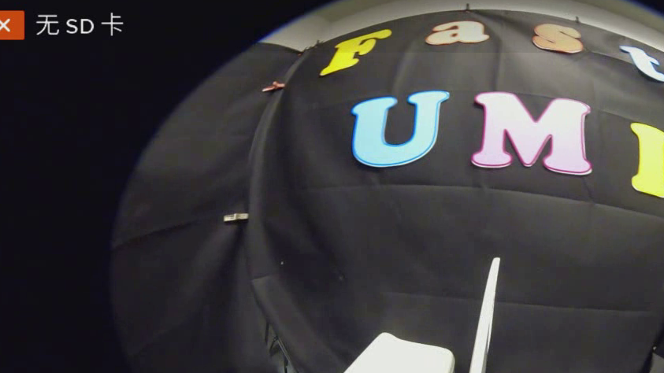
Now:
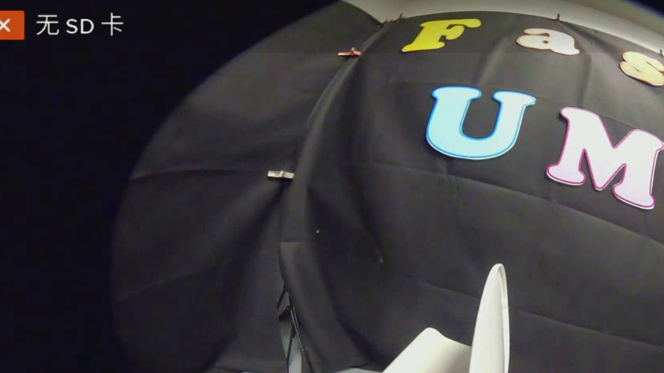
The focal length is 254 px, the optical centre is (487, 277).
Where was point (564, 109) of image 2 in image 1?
[478, 96]
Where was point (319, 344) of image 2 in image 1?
[308, 365]
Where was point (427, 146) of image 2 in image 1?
[356, 162]
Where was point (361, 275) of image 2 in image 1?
[329, 295]
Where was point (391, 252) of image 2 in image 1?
[348, 268]
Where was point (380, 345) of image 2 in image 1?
hidden
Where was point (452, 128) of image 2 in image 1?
[375, 140]
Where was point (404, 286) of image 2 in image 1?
[368, 297]
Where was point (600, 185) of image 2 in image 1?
[529, 161]
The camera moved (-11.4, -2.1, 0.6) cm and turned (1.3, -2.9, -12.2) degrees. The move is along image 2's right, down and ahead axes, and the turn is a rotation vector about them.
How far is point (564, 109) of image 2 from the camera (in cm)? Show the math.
In image 1: (478, 96)
Lens distortion: too large to triangulate
Depth by eye: about 63.9 cm
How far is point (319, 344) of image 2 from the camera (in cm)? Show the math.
In image 1: (308, 365)
Lens distortion: too large to triangulate
Depth by eye: about 100.4 cm
